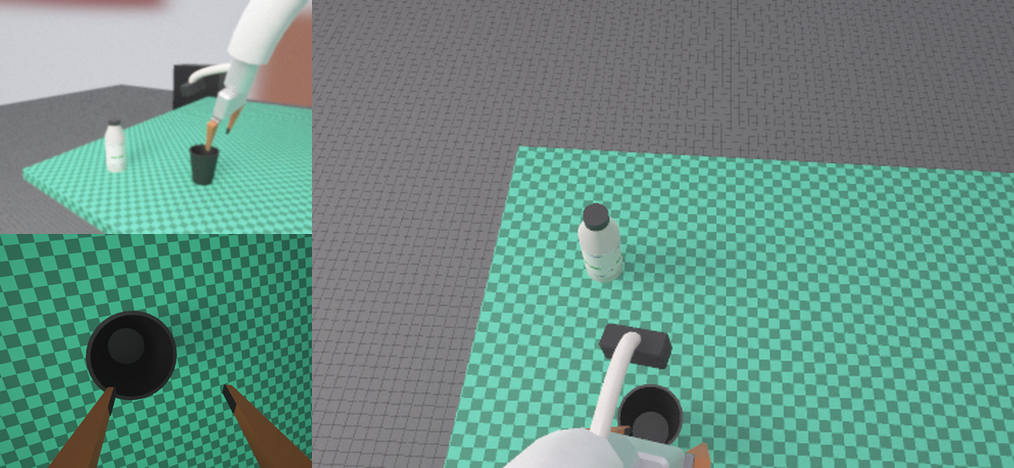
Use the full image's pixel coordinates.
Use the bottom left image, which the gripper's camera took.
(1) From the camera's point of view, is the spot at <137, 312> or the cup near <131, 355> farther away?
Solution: cup near <131, 355>
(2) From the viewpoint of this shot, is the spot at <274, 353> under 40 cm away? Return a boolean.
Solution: True
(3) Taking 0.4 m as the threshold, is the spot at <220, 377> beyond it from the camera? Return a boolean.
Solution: False
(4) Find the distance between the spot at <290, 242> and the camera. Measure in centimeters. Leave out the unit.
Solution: 24.1
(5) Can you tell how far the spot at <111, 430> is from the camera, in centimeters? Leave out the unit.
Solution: 21.6
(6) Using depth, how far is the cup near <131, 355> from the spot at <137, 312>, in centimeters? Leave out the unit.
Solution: 8.6
